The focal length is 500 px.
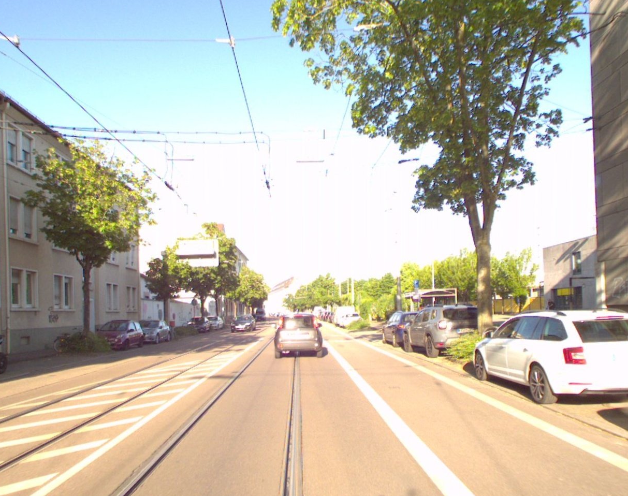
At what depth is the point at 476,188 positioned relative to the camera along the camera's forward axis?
12.7 m

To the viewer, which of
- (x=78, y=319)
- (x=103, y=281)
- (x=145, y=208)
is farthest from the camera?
(x=103, y=281)

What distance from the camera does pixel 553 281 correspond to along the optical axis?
47.8 metres

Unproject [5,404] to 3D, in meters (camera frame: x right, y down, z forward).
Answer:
(-5.61, 2.80, 8.63)

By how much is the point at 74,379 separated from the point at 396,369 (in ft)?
26.7

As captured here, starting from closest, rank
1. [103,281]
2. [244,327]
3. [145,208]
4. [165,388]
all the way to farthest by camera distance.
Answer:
[165,388]
[145,208]
[103,281]
[244,327]

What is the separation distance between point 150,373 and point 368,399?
23.2 ft

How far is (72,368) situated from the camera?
49.2 ft

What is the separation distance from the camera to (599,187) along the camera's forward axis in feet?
51.7

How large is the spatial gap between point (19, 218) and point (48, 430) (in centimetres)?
1845

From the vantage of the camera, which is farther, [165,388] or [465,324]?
[465,324]

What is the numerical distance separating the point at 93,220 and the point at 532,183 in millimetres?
16731

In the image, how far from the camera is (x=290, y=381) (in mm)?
10821

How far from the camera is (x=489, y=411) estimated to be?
24.2 feet

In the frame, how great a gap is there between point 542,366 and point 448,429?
2385mm

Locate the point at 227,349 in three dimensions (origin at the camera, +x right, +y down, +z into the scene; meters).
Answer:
(-3.65, 4.26, 20.64)

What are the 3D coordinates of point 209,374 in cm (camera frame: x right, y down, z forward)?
(-264, 317, 1236)

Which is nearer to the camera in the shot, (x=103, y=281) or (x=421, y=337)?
(x=421, y=337)

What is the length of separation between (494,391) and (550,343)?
1.85m

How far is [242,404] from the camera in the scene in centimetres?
805

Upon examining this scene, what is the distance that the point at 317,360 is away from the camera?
50.4 feet

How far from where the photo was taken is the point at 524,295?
60.2m

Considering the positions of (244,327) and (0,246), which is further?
(244,327)
